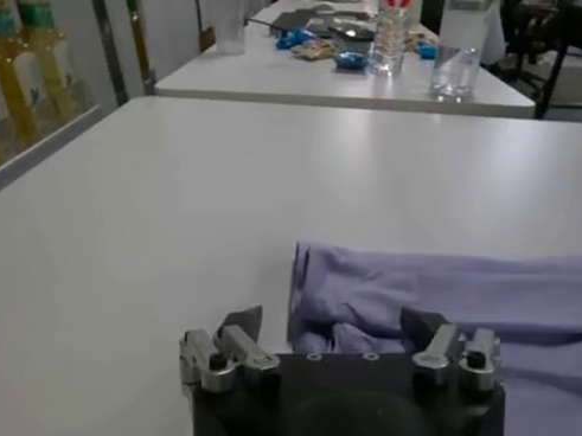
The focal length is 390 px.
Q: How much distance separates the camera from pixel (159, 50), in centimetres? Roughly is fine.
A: About 214 centimetres
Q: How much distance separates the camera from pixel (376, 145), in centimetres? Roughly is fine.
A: About 44 centimetres
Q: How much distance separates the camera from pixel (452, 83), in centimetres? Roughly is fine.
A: About 59 centimetres
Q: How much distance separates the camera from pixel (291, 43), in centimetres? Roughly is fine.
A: About 87 centimetres
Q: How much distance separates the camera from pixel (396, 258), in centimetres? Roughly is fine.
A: About 27 centimetres
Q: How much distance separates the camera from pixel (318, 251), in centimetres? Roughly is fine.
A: About 27 centimetres
